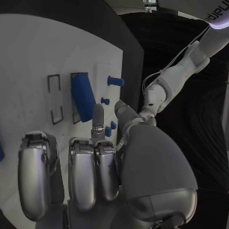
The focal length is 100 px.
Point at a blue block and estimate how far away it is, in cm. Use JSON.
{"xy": [81, 96], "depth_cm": 14.2}
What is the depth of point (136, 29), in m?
1.091
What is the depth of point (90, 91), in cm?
15.2
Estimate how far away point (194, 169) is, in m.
0.814
